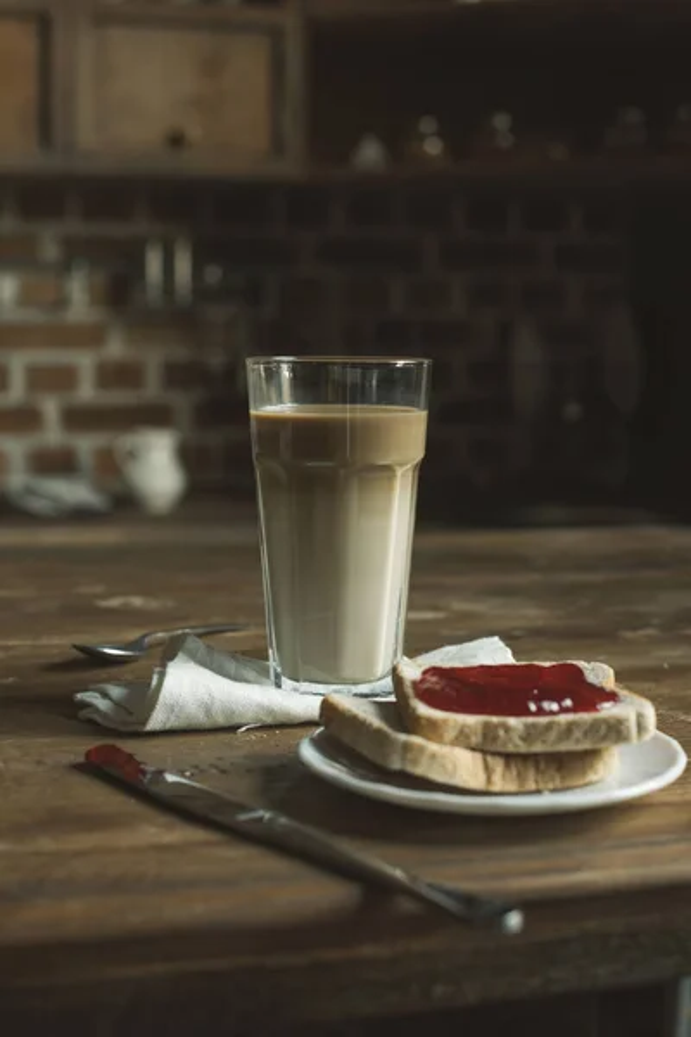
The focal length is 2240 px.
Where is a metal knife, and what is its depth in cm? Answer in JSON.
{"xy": [292, 839], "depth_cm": 88.1}
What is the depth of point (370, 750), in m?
0.92
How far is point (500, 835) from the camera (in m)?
0.90
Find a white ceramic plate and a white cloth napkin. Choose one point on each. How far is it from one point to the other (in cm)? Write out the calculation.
White ceramic plate: pixel (450, 801), depth ≈ 89.1 cm
White cloth napkin: pixel (234, 692), depth ≈ 105.0 cm
Gap across the image ≈ 9.9 cm
Depth gap = 105.0 − 89.1 = 15.9 cm
Straight-line distance = √(gap across the image² + depth gap²) = √(9.9² + 15.9²) = 18.7 cm
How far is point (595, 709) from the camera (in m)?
0.93
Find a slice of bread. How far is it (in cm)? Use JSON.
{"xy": [453, 761], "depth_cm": 90.2}
